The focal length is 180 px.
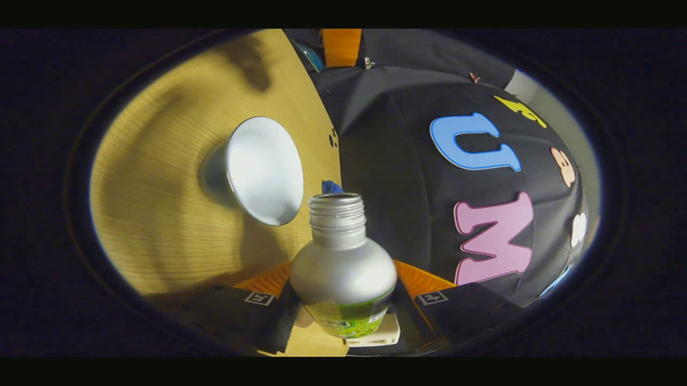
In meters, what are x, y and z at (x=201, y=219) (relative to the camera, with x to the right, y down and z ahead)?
(-0.082, 0.007, 0.081)

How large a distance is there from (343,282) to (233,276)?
7.7 cm

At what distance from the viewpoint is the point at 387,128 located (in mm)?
618

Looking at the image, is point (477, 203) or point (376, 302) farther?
point (477, 203)

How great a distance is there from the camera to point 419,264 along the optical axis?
43.6cm

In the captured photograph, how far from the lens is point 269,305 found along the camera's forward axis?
69 mm

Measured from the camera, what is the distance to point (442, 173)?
18.89 inches

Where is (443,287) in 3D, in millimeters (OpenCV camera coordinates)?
(65, 55, 86)

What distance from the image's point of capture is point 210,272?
0.079m

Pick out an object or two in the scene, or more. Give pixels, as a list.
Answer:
- water bottle [342, 268]

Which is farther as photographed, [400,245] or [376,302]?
[400,245]

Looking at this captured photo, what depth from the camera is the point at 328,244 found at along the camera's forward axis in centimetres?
9.4

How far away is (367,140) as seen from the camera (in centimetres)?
64.5

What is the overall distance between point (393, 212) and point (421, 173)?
0.559 ft

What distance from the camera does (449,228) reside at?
426 mm

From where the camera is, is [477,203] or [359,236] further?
[477,203]

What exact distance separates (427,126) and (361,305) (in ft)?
2.335

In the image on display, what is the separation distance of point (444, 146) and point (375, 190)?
30.6cm
